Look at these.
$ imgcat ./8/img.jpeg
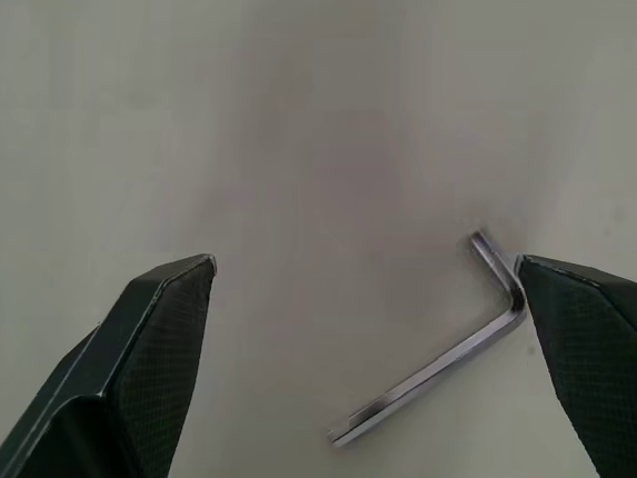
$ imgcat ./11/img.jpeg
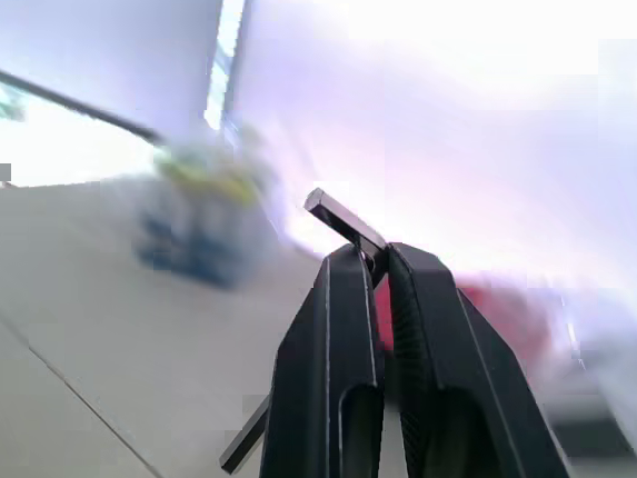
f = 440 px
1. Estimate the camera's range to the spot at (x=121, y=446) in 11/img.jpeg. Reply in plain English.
Around 29.0 centimeters.
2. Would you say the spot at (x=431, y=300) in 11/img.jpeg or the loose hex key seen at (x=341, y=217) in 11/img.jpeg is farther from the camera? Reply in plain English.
It would be the loose hex key seen at (x=341, y=217) in 11/img.jpeg.
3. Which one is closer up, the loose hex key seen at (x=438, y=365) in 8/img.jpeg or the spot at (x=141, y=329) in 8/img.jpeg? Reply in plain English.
The spot at (x=141, y=329) in 8/img.jpeg.
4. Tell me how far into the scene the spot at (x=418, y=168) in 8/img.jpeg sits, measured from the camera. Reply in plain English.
About 13.0 centimeters from the camera.
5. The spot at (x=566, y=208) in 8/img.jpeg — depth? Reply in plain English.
12.4 centimeters from the camera.
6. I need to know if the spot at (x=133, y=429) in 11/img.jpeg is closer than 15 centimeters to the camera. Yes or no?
No
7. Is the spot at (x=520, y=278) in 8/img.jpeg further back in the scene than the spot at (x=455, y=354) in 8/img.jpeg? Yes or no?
No
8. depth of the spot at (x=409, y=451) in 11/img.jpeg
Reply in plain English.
Looks like 7.0 centimeters.
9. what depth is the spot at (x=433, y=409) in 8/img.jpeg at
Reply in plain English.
Estimated at 12.5 centimeters.
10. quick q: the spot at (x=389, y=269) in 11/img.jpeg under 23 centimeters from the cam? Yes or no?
Yes
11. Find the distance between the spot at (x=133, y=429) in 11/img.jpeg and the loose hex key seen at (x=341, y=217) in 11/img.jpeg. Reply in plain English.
Approximately 28.2 centimeters.
